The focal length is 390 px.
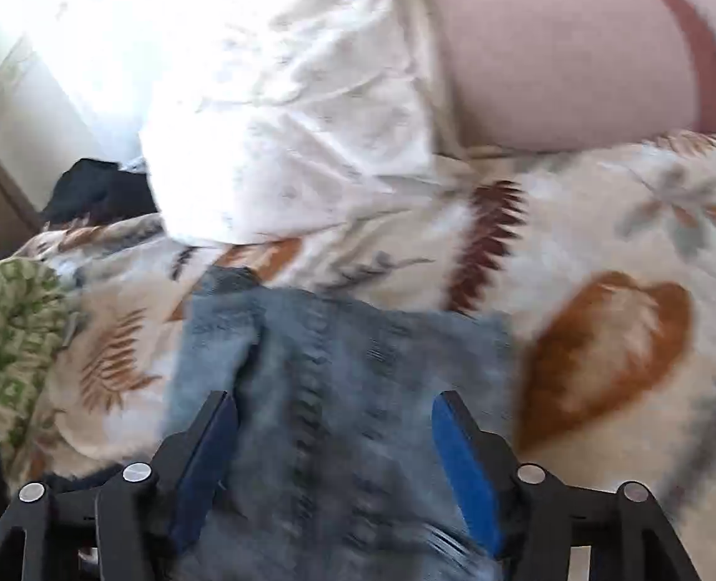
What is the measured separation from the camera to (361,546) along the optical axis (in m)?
0.151

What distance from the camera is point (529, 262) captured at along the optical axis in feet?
0.938

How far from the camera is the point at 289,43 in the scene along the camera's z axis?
0.363m

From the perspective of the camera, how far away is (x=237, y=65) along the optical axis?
0.379 meters

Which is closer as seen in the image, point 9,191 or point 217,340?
point 217,340

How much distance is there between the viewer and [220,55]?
389 mm

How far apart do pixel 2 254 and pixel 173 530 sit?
1264mm

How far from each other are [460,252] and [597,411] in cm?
17.6

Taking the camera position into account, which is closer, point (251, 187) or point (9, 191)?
point (251, 187)

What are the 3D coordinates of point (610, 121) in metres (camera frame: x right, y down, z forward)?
(0.301, -0.198, 0.348)

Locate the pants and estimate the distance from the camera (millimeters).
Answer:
(351, 412), 189 millimeters

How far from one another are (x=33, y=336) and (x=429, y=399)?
526mm

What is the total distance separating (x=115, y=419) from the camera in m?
0.310

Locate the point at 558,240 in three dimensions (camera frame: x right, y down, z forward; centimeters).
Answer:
(17.0, -4.3, 29.1)

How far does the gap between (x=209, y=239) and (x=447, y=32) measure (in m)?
0.371

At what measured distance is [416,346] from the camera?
207 mm

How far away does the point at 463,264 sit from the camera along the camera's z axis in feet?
1.017

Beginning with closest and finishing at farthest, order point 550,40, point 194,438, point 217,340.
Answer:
point 194,438
point 217,340
point 550,40
